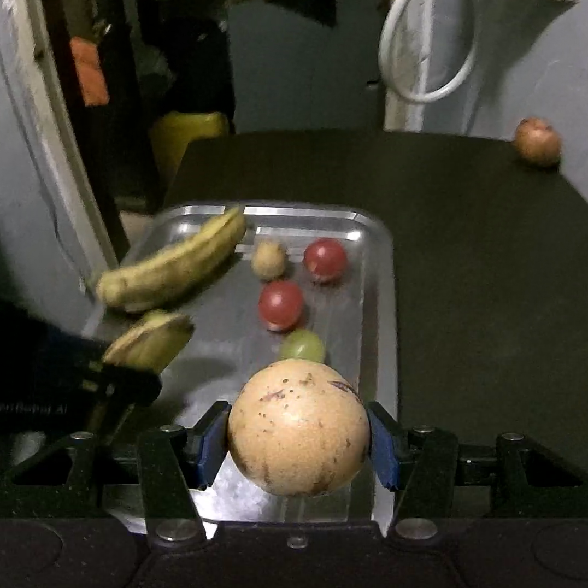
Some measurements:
The vector from the metal tray at x=352, y=315 to the pale round melon at x=297, y=421 has a length of 17.2 centimetres.
For the metal tray versus the pale round melon at x=297, y=421, the deeper object is the metal tray.
The real-world width of the pale round melon at x=297, y=421 is close to 4.5 centimetres.
